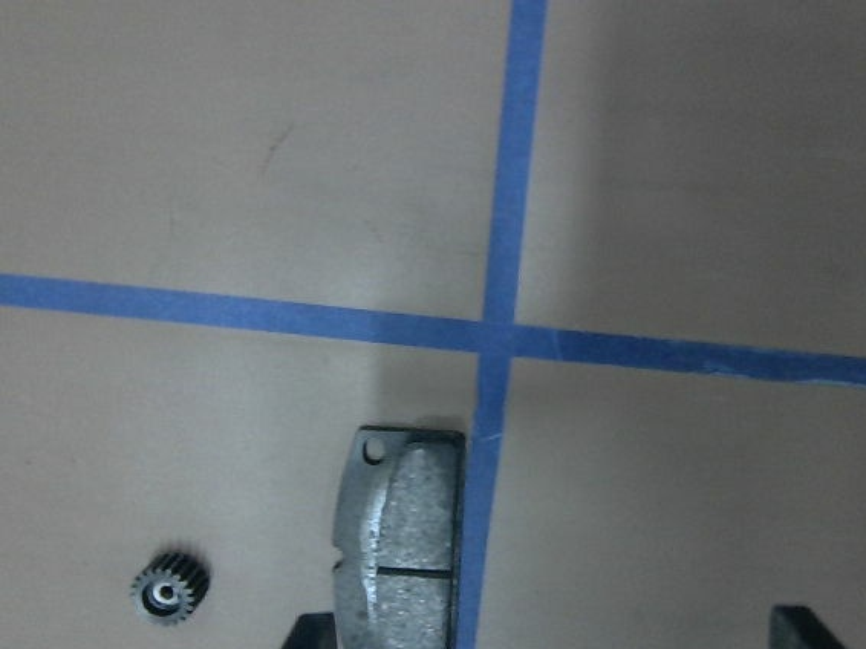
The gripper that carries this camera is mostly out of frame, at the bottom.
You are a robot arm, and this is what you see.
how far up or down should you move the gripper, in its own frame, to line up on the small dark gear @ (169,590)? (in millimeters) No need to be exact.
Shift 25 mm down.
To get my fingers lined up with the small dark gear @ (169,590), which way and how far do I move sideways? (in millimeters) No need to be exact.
122 mm left or so.
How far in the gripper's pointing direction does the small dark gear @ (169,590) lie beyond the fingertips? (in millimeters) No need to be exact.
74 mm in the pointing direction.
